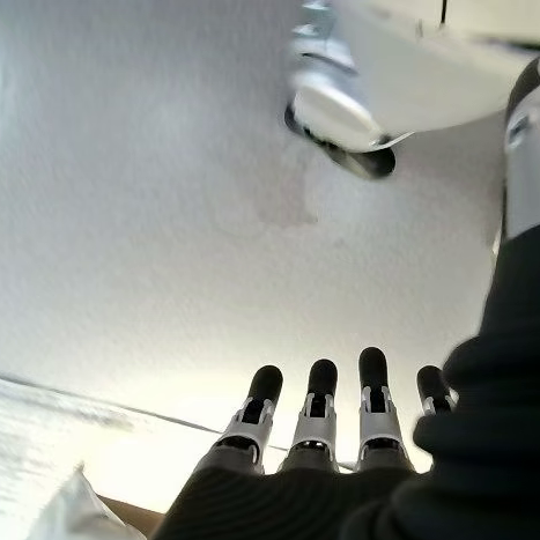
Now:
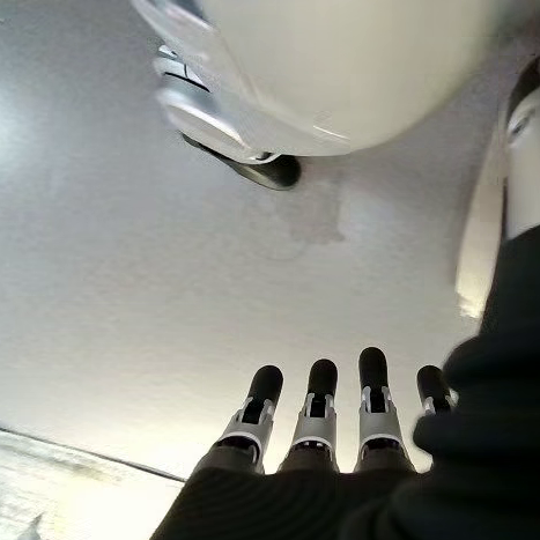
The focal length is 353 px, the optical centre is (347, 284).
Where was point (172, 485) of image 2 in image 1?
[203, 435]
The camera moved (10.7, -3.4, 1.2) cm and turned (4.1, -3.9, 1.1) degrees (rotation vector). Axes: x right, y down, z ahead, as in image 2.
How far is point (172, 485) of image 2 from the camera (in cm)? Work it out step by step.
Same point in image 1: (203, 435)
Lens distortion: small
With the camera's turn undone = (203, 435) rotated by (-4.1, 3.9, -1.1) degrees = (229, 464)
Shift in x = 229 - 172 = 57 px
Pixels from centre = 229 - 347 = -118 px
Depth = (focal length * move right - pixels from centre * move ahead) / shift = (353 * 10.7 - (-118) * 1.2) / 57 = (3777.1 - (-141.6)) / 57 = 3918.7 / 57 = 68.7 cm
